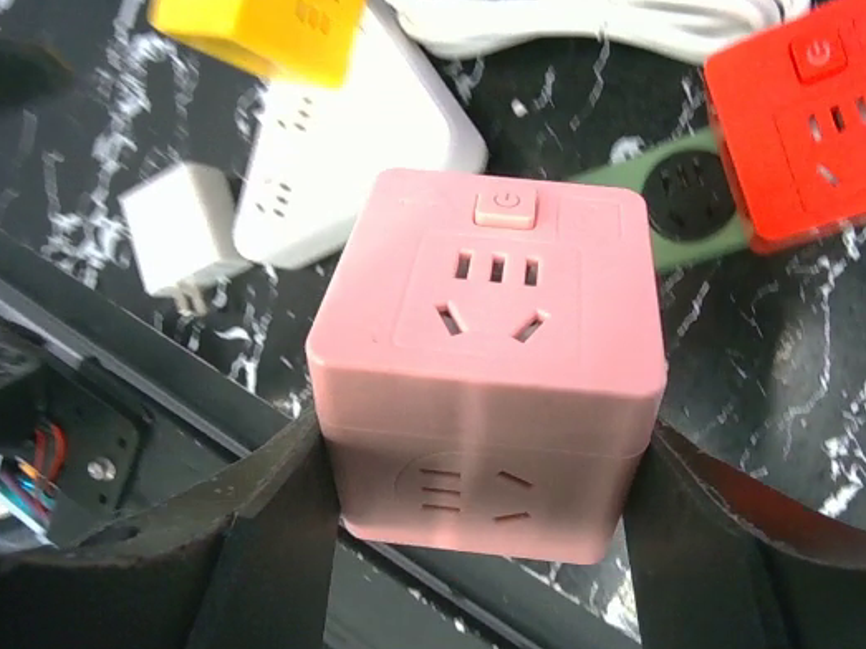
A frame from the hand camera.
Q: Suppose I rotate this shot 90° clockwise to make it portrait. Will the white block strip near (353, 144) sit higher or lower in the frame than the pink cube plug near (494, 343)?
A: higher
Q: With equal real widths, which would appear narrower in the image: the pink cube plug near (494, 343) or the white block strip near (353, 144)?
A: the white block strip
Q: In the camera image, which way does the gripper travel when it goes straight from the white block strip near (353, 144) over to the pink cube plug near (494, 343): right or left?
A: right
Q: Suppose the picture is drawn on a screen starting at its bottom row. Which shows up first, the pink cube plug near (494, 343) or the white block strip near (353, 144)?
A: the pink cube plug
